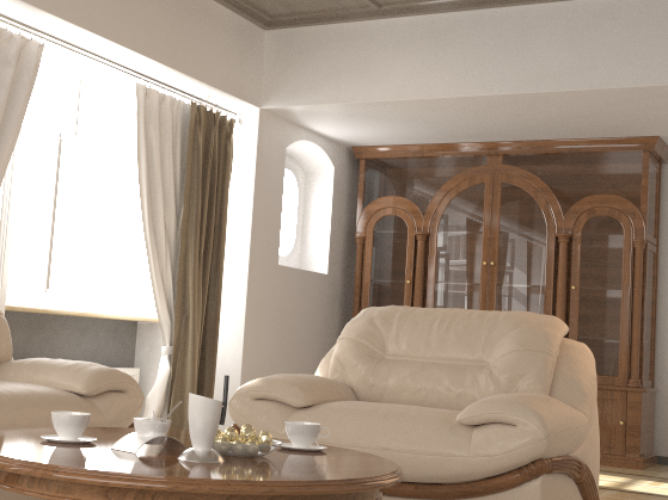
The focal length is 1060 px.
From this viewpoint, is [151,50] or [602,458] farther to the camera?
[602,458]

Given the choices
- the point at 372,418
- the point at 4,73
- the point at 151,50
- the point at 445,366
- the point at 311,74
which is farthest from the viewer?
the point at 311,74

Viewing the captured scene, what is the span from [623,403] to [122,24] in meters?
4.22

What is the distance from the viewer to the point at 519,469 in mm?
3740

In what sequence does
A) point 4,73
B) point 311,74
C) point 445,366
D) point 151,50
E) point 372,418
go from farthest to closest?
point 311,74 > point 151,50 > point 4,73 > point 445,366 > point 372,418

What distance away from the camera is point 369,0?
22.1 feet

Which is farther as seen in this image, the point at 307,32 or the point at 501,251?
the point at 501,251

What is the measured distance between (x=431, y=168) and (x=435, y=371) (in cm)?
401

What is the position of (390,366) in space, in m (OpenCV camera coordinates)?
(0.24, 0.50, 4.55)

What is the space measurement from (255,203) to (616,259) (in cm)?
257

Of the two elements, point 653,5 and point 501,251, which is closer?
point 653,5

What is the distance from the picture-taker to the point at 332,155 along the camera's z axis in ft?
27.4

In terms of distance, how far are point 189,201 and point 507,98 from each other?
2104mm

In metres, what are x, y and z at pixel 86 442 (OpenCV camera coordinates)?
(-0.65, 0.51, 2.76)

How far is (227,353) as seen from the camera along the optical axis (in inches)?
285

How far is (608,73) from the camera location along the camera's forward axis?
248 inches

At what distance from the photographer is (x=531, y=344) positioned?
4.38 meters

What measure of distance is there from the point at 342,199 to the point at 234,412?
14.6 feet

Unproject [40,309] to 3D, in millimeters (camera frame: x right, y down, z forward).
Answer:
(-1774, 361, 6304)

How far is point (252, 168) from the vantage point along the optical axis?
24.0 ft

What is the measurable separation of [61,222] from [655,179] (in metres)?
4.26

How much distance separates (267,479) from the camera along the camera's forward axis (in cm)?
234

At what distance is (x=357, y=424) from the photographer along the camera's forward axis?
4.00 m
